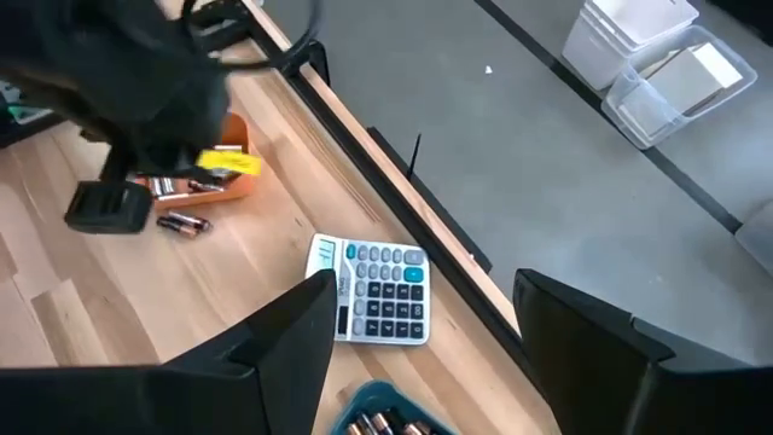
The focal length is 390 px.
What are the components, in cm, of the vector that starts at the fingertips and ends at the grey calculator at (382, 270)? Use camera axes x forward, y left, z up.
[35.8, 2.4, -4.2]
